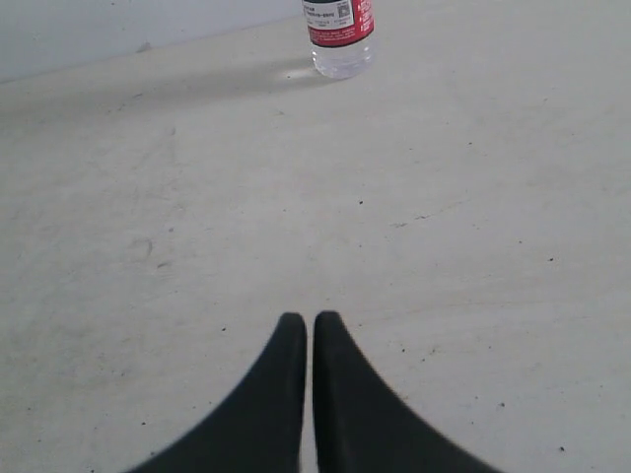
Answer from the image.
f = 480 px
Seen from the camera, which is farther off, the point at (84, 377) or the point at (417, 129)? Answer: The point at (417, 129)
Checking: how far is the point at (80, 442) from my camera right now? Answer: 0.267 m
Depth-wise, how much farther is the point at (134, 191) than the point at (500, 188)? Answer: 0.088 m
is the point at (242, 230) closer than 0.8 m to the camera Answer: Yes
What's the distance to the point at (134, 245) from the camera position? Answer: 0.372 m
